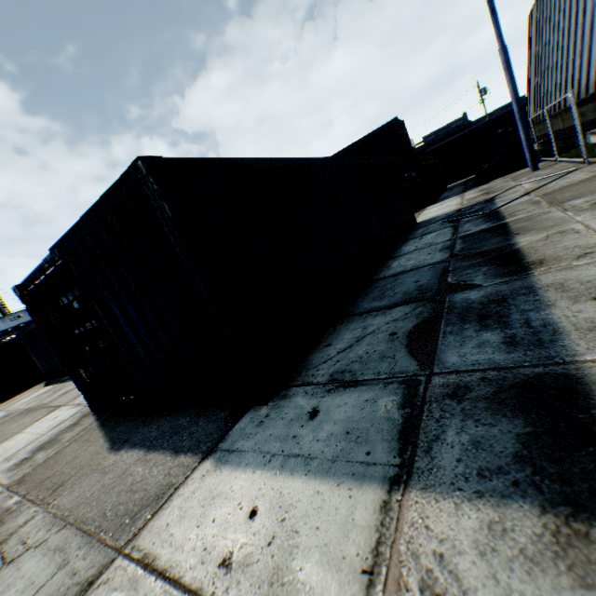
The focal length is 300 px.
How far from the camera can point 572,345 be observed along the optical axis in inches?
92.9

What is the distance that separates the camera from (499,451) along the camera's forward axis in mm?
1805

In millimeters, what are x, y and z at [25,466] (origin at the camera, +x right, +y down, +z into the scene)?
(-4692, 2895, 5133)

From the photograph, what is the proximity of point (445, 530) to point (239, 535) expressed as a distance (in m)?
1.32

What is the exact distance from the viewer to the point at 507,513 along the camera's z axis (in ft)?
4.87

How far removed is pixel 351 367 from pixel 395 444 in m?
1.38

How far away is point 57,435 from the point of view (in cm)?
605

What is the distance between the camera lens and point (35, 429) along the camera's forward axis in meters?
7.26

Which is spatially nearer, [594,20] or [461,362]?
[461,362]

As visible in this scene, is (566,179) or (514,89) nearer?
(566,179)

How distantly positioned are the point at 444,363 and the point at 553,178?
33.9 ft

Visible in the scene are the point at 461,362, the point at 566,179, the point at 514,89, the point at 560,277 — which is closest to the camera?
the point at 461,362

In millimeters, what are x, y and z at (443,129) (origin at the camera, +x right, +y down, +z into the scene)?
(26501, -30565, 54188)

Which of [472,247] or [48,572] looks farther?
[472,247]

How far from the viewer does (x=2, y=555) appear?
9.73 ft

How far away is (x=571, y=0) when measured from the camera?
54.4ft

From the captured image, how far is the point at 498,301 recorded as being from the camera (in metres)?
3.53

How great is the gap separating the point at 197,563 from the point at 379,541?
123 cm

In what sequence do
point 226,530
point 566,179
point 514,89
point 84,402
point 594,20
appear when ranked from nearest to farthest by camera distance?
point 226,530
point 84,402
point 566,179
point 514,89
point 594,20

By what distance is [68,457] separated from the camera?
4660 mm

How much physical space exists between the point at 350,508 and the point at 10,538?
3864 millimetres

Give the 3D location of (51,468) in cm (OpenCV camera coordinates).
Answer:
(-374, 259, 452)

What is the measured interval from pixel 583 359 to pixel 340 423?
190 cm
